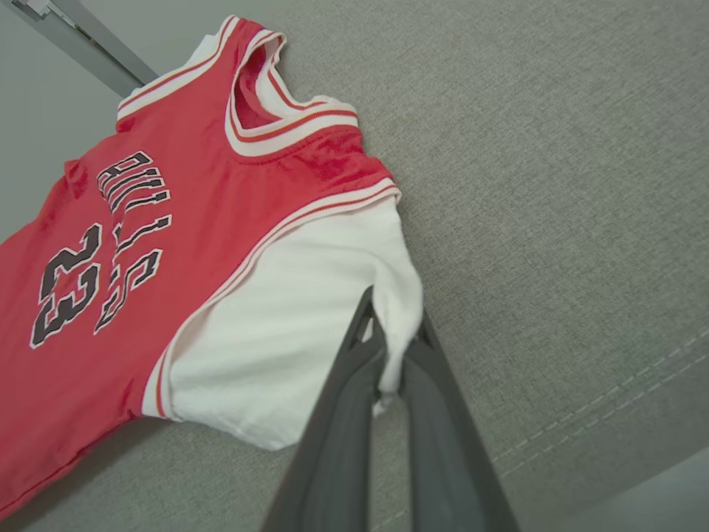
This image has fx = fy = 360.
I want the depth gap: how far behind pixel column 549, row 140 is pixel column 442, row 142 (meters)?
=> 0.025 m
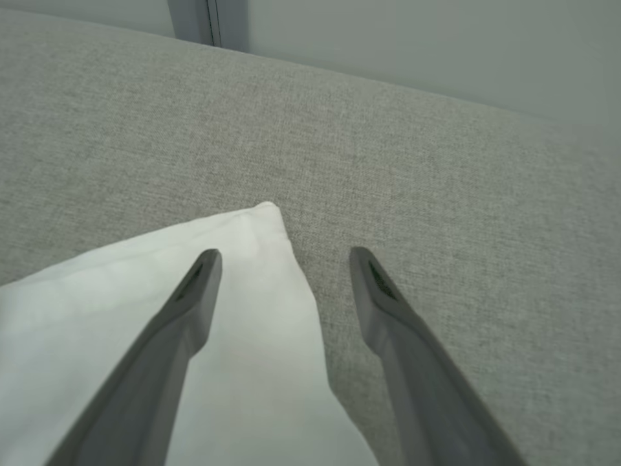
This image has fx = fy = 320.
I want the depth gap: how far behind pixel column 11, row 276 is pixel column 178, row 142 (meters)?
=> 0.042 m
